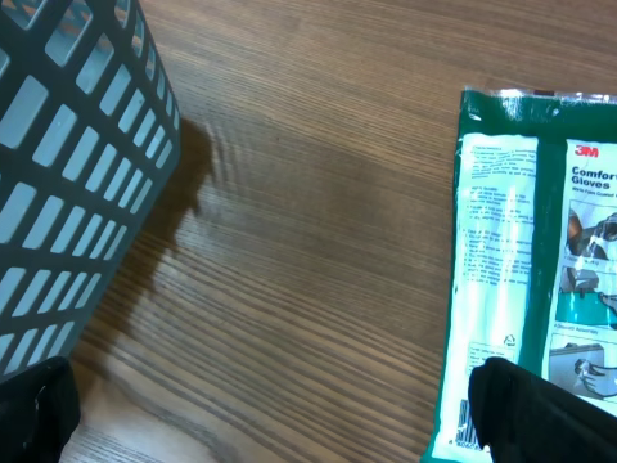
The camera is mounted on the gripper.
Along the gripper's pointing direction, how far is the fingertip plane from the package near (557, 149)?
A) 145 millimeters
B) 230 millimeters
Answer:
B
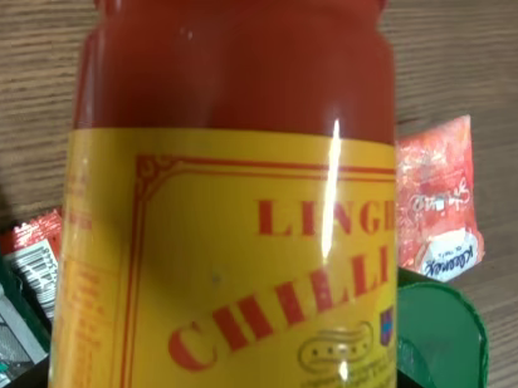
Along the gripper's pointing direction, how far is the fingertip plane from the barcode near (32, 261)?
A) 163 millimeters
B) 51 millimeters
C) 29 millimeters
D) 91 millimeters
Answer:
B
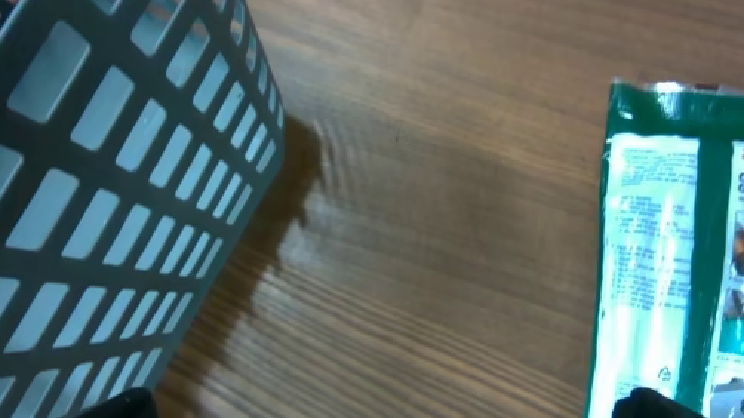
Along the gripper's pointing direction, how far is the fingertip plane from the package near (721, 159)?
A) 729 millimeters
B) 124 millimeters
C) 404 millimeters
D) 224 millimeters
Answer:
D
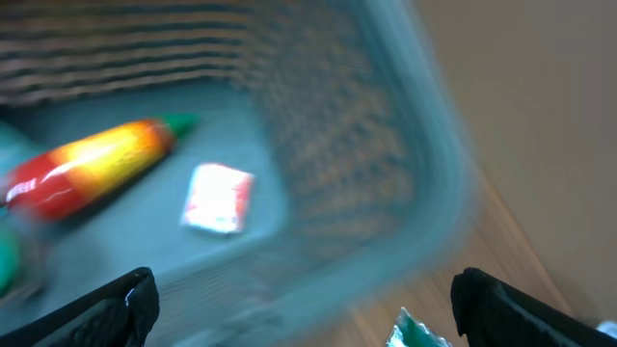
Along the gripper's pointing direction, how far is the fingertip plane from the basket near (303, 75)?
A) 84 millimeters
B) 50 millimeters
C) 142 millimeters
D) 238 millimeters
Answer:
D
